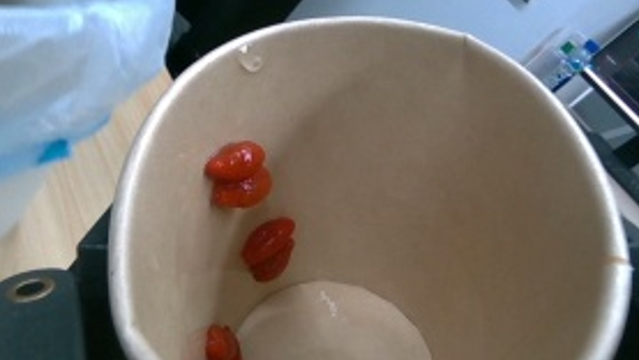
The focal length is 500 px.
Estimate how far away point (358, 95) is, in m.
0.11
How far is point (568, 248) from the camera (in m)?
0.08
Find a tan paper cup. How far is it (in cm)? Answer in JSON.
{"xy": [437, 321], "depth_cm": 13.4}
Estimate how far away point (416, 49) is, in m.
0.10
